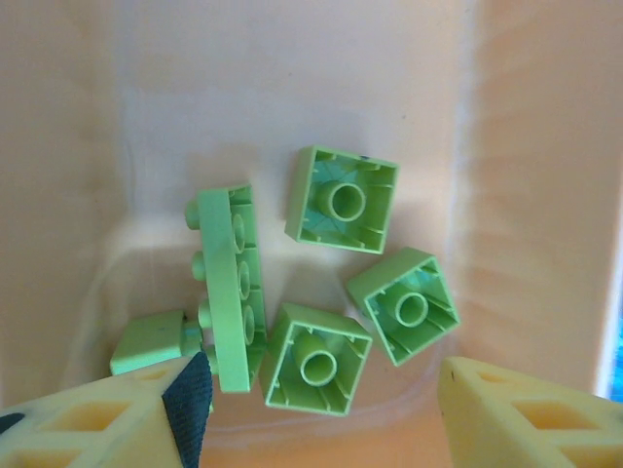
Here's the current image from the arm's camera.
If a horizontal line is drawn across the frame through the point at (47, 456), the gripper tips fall above it.
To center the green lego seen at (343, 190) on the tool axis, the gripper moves 0.7 centimetres right and 2.8 centimetres up.
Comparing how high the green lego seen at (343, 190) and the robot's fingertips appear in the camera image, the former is higher.
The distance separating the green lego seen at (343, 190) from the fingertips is 6.4 centimetres.
